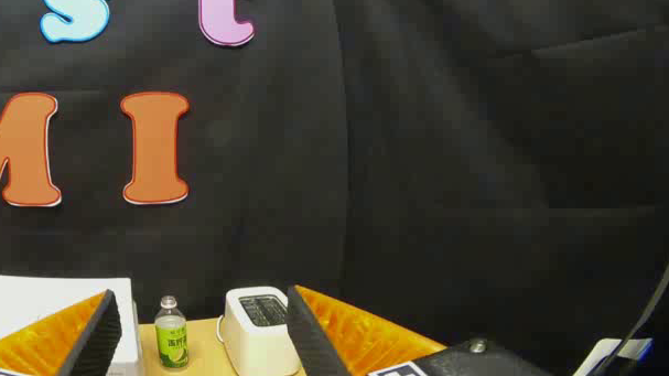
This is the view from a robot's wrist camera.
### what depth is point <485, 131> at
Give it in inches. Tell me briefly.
Relative to the camera, point <485, 131> sits at a depth of 31.2 in.

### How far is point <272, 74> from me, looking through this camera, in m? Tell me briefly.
The camera sees point <272, 74> at a depth of 0.937 m.

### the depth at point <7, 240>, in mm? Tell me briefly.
The z-distance from the camera to point <7, 240> is 570 mm.

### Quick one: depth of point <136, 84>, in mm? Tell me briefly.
Seen from the camera, point <136, 84> lies at a depth of 710 mm.

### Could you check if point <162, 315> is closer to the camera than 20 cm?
No.

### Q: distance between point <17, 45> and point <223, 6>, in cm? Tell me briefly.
The 3D distance between point <17, 45> and point <223, 6> comes to 58.2 cm.

